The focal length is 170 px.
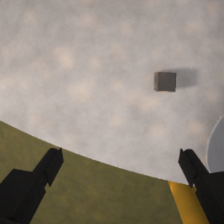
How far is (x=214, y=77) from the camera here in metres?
0.240

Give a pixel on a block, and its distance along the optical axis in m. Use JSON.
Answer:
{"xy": [165, 82], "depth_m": 0.223}

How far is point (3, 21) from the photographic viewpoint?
0.241 metres

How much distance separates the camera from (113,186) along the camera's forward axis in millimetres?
1021

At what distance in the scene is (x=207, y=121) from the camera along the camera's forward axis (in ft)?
0.846

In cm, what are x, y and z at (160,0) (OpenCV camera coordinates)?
(7.3, -17.1, 21.9)

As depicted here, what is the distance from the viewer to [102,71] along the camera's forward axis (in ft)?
0.825

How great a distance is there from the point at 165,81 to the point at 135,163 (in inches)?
5.77

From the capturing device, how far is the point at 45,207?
112.0 centimetres

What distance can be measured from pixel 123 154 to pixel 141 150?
0.103ft

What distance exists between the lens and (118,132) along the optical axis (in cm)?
27.2

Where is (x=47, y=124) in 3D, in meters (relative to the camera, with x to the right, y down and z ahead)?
(-0.108, 0.022, 0.277)

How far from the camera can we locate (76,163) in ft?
3.278
